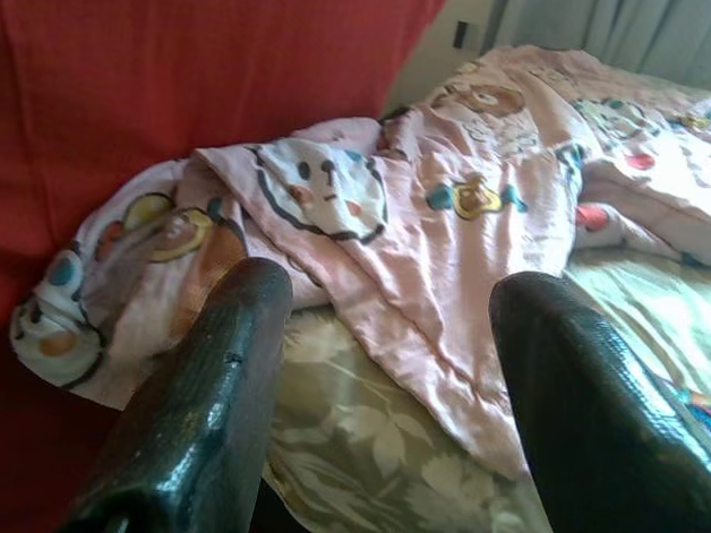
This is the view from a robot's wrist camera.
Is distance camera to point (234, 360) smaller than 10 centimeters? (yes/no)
Yes
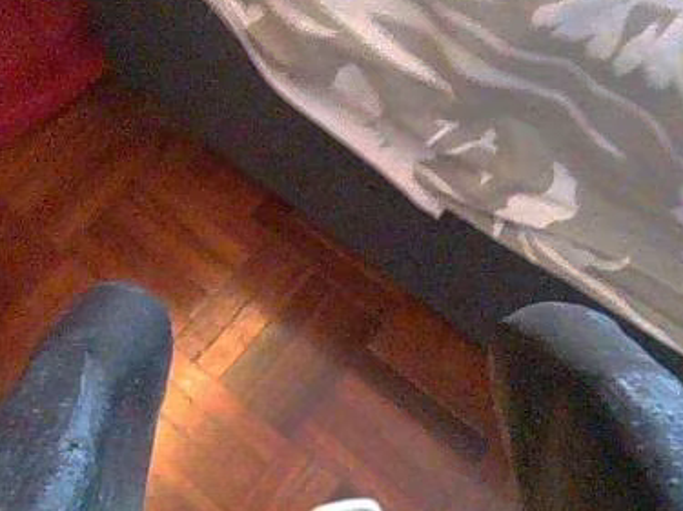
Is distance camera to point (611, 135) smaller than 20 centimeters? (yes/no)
No
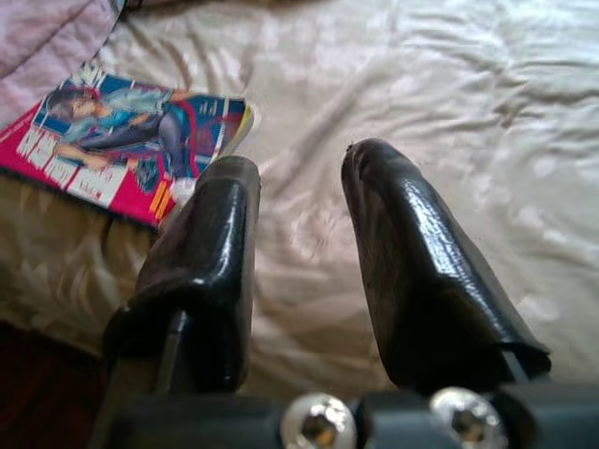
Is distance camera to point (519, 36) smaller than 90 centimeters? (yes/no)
Yes
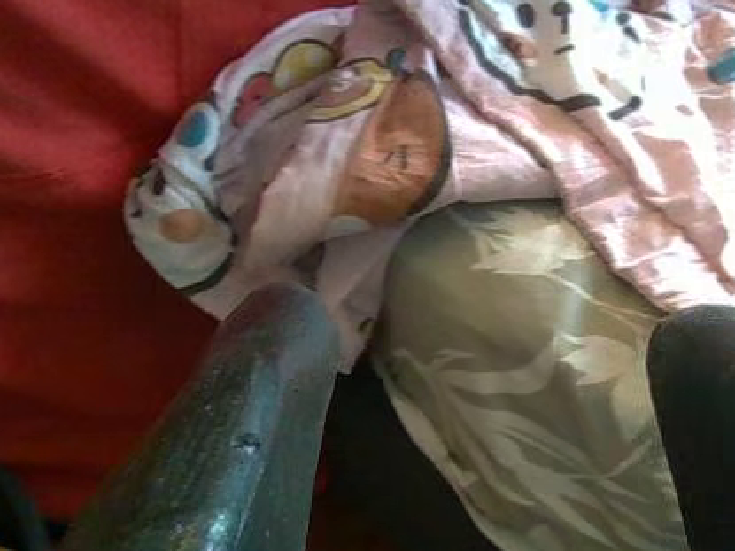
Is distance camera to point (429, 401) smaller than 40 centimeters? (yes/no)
No
